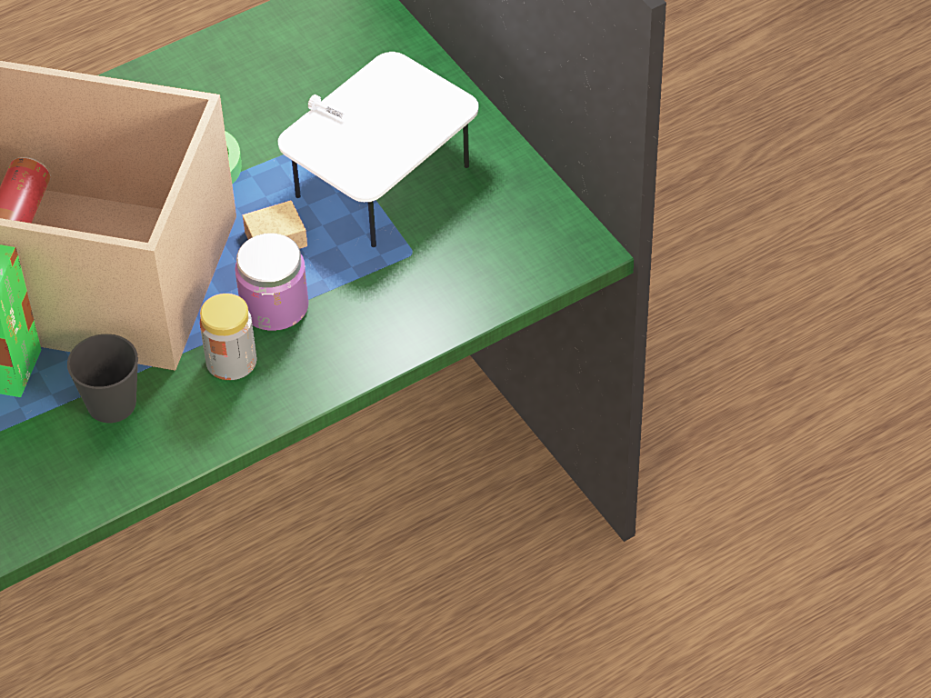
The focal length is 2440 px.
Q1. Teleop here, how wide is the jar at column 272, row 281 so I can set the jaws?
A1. For the jar at column 272, row 281, the width is 0.08 m.

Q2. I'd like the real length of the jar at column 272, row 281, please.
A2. The object referred to as the jar at column 272, row 281 is roughly 0.12 m long.

